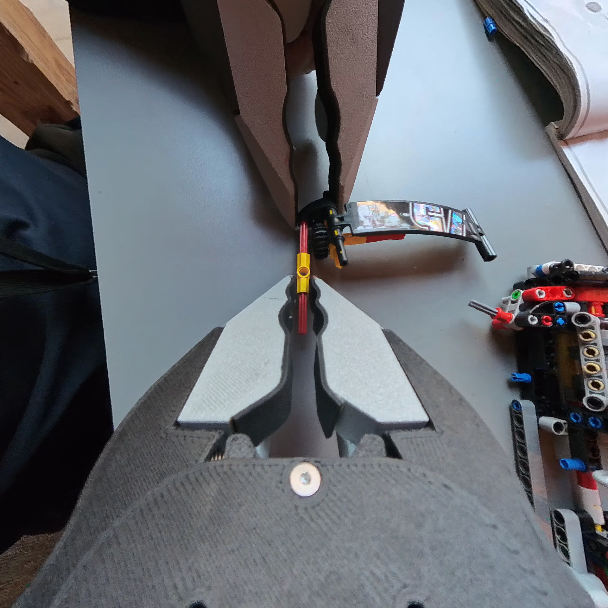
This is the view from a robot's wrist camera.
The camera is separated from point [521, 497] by 0.051 metres.
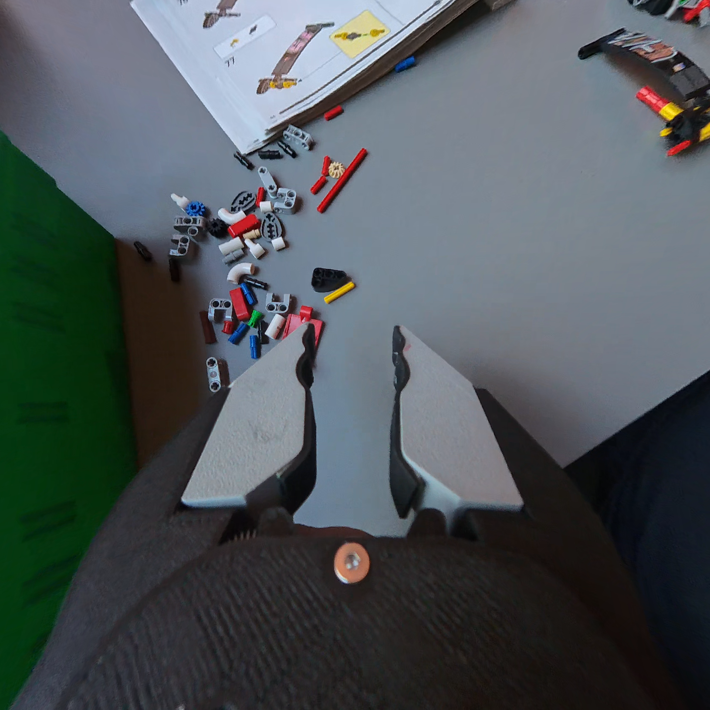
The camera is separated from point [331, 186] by 0.229 metres.
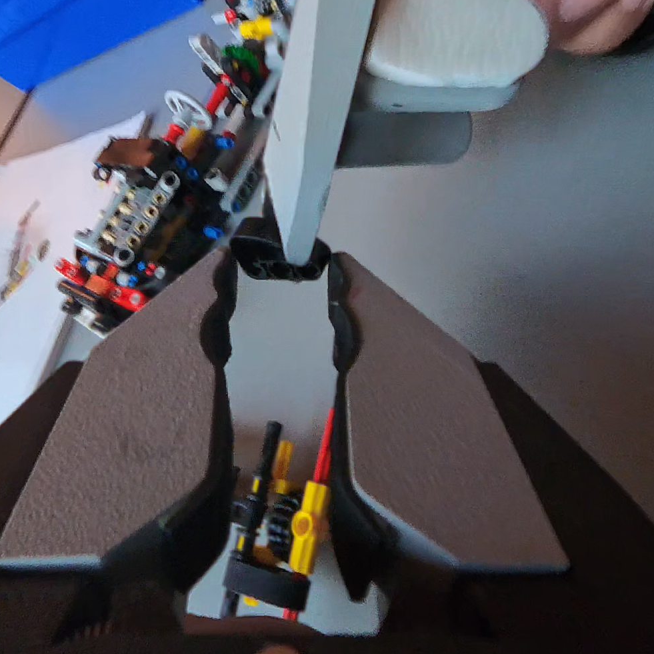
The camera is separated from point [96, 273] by 0.258 metres.
